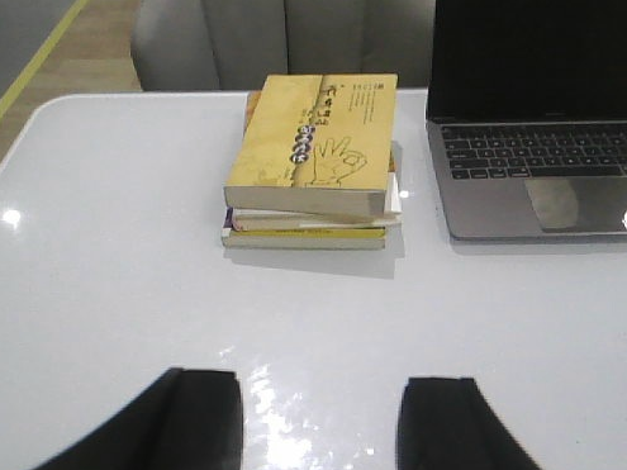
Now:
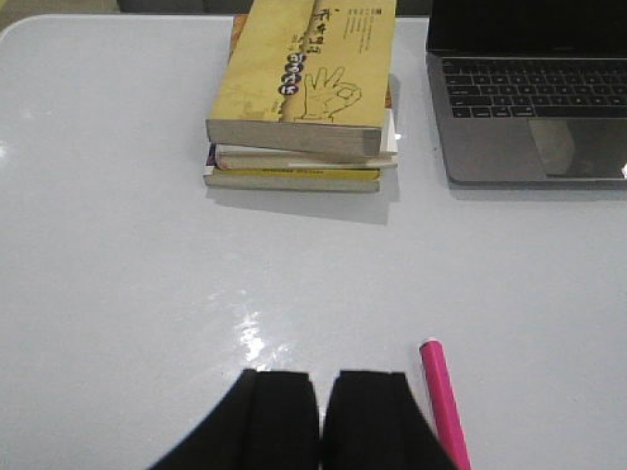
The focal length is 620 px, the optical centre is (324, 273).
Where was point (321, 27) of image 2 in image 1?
[328, 101]
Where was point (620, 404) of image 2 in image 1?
[621, 446]
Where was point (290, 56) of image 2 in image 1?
[300, 128]
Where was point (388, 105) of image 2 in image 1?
[391, 170]
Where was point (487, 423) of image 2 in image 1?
hidden
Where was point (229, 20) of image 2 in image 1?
[244, 97]
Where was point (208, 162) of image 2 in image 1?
[225, 225]
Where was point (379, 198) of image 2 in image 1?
[385, 254]
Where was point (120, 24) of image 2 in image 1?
[144, 102]
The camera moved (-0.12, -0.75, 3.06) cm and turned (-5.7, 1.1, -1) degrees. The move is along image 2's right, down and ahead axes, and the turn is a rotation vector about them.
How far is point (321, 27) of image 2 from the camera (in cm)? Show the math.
Match in image 1: (328, 101)
Lens distortion: small
Without the rotation = (328, 101) rotated by (5.7, -1.1, 1) degrees = (320, 32)
Disparity in y = 32 - 27 = 5 px, too small to triangulate
Depth ≈ 59.9 cm
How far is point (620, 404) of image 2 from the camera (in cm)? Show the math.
Match in image 1: (621, 446)
Lens distortion: small
Without the rotation = (621, 446) rotated by (5.7, -1.1, 1) degrees = (598, 385)
Disparity in x = 598 - 620 = -22 px
Pixels from centre = 598 - 324 = 274 px
Depth = (focal length · move right - pixels from centre · move ahead) / disparity = (620 · (-0.12) - 274 · 3.06) / (-22) = (-74.4 - 838.44) / (-22) = -912.84 / (-22) = 41.5 cm
